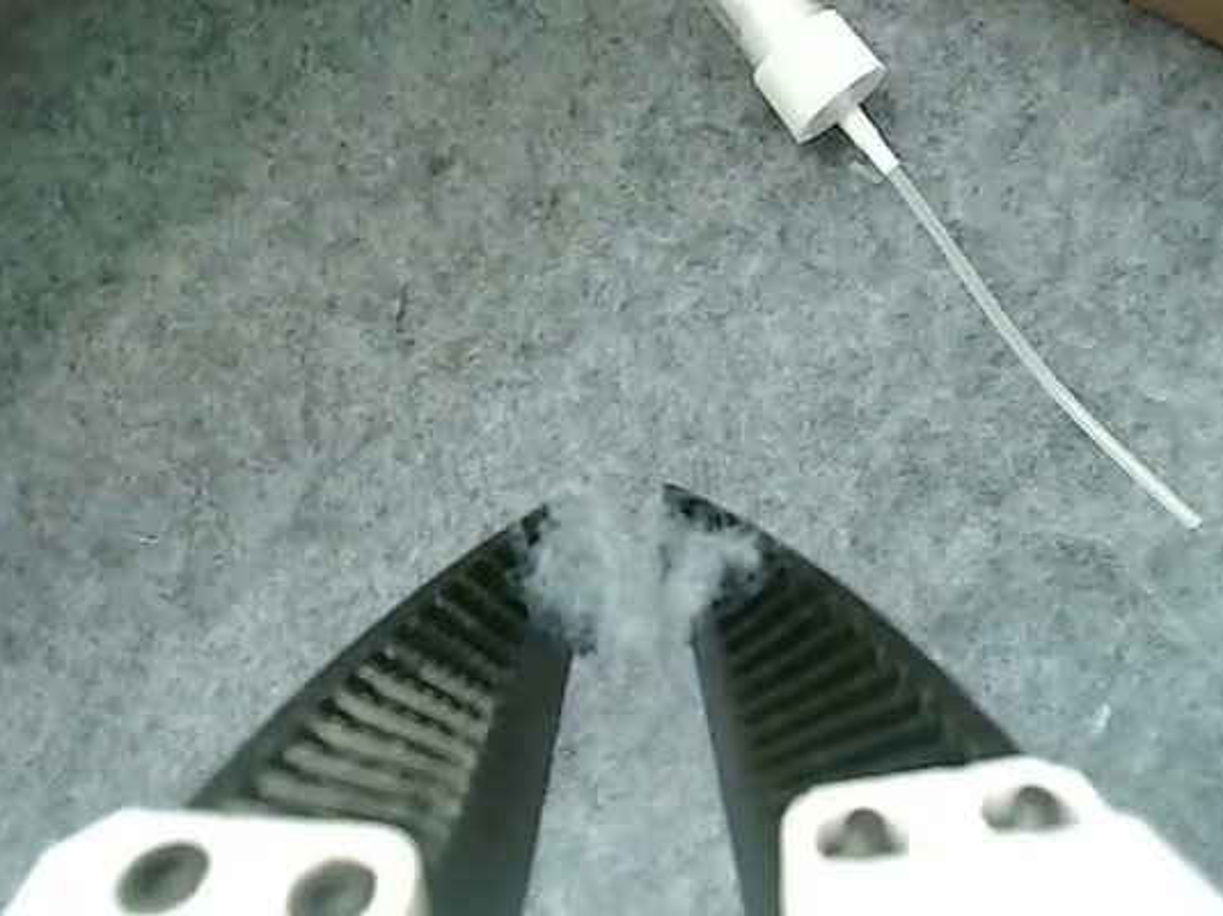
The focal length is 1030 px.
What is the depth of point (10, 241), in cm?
25.4
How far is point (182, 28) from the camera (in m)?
0.247
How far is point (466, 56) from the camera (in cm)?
24.0
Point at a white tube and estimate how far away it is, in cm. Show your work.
Location: (859, 127)
Edge pixels: (843, 117), (1170, 512)
Apparent size = √((1170 − 843)² + (512 − 117)²) = 513 px
Real size ≈ 11.1 cm
Distance = focal length × real size / apparent size = 1030 × 11.1 / 513 = 22.3 cm
